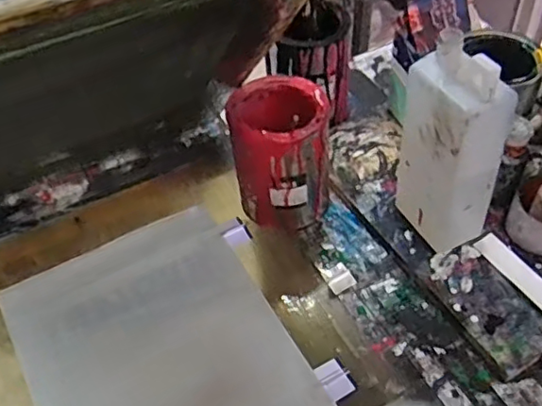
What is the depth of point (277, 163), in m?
0.63
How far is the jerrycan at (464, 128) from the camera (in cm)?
60.0
